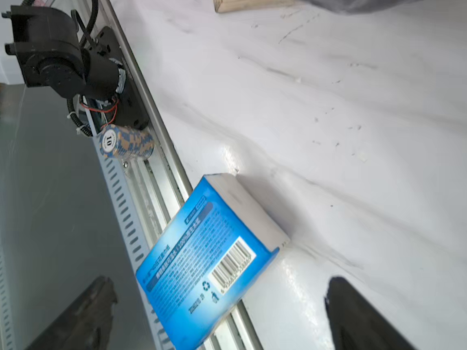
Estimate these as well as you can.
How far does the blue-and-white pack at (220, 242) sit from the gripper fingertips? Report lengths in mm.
Roughly 151 millimetres.
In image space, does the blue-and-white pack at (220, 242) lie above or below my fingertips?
In the image, the blue-and-white pack at (220, 242) is above the fingertips.
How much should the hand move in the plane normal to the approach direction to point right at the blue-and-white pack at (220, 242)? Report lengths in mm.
Right by 1 millimetre, then down by 96 millimetres.
